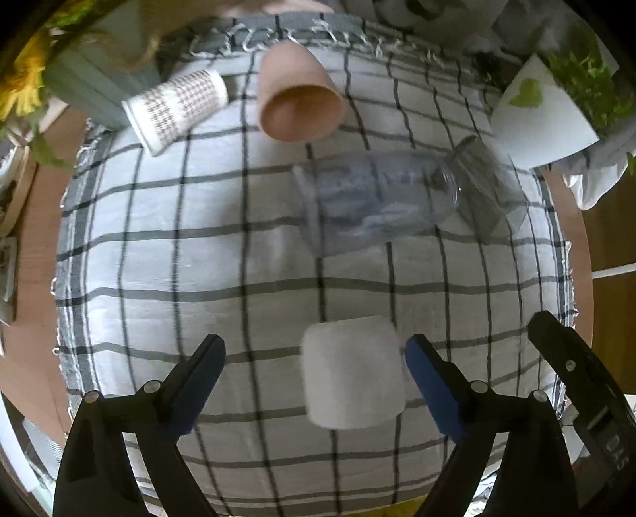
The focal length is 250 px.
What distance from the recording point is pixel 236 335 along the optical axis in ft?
0.595

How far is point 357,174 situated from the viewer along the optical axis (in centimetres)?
13.5

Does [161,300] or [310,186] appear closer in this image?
[310,186]

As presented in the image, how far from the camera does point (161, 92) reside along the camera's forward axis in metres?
0.141

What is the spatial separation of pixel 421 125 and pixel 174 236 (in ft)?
0.943

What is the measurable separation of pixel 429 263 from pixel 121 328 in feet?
0.954

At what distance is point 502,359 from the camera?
20.1 centimetres

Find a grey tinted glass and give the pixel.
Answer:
(487, 187)

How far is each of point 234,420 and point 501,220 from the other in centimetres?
35.0

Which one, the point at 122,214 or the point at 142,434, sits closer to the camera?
the point at 142,434

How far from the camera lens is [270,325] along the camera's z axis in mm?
185

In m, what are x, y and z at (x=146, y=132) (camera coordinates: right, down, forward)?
(-0.145, -0.118, 0.147)

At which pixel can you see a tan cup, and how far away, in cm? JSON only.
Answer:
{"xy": [296, 100], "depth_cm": 18.9}

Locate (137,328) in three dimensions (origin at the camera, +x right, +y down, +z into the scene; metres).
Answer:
(-0.158, 0.052, 0.171)

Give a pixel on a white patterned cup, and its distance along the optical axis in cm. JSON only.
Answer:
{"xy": [177, 105], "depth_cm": 15.5}

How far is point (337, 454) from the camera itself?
174 millimetres

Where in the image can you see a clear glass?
(374,203)

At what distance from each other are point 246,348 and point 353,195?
0.137 meters

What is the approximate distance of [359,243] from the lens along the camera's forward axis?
0.524ft

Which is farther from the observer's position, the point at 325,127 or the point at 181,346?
the point at 325,127

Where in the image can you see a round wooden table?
(38, 278)

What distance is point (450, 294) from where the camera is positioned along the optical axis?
204 millimetres
